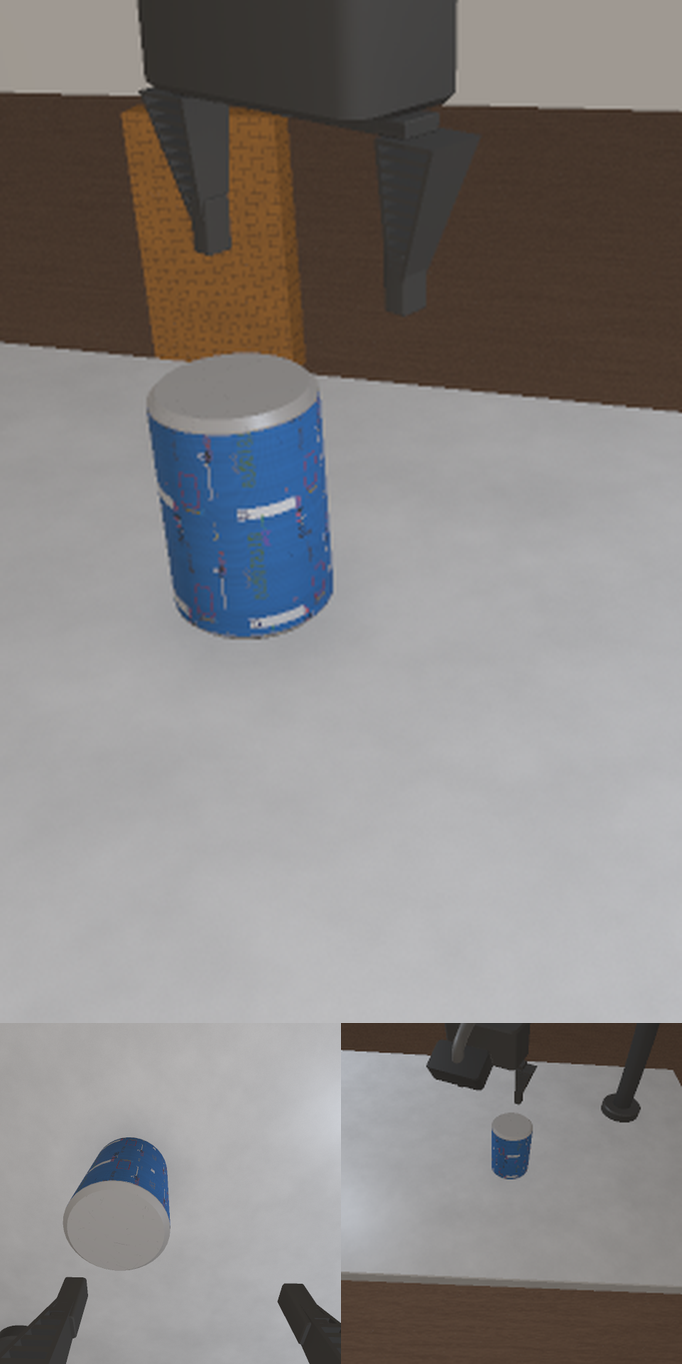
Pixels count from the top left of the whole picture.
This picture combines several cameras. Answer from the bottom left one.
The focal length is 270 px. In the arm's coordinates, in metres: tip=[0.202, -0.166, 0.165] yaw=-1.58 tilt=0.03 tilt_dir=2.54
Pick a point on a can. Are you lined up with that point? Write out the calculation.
Can: at (121, 1207)
Spot straight below the gripper: (171, 1166)
Gap right in the picture ≈ -0.037 m
Gap up in the picture ≈ 0.013 m (as if seen from straight overhead; perspective puts the point's pixel below the landing spot)
Picture right, in the arm's axes = (cos(yaw), sin(yaw)) = (cos(-1.58), sin(-1.58)) = (-0.009, -1.000)
Picture up, in the arm's axes = (-sin(yaw), cos(yaw)) = (1.000, -0.009)
Move = gap right · picture right + gap up · picture up = -0.037 · (-0.009, -1.000) + 0.013 · (1.000, -0.009) = (0.013, 0.037) m
Target = tip + move = (0.202, -0.166) + (0.013, 0.037) = (0.215, -0.129) m
Distance to move = √(0.013² + 0.037²) = 0.039 m
Lined up (within 0.02 m)? 0.039 ≥ 0.02, so no
